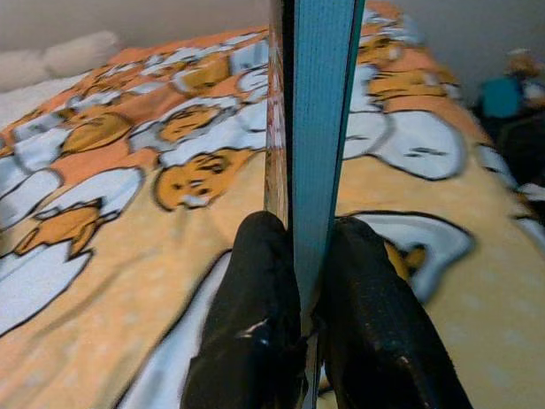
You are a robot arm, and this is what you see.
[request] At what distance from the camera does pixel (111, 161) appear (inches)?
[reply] It's roughly 20.5 in from the lens.
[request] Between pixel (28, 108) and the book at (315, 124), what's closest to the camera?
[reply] Pretty sure it's the book at (315, 124).
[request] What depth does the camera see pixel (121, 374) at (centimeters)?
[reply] 23.8 cm, roughly.
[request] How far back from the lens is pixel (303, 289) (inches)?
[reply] I'd say 3.3 in.
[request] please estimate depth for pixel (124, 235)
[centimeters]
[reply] 36.2 cm.
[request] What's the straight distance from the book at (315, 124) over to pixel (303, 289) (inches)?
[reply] Around 1.5 in.
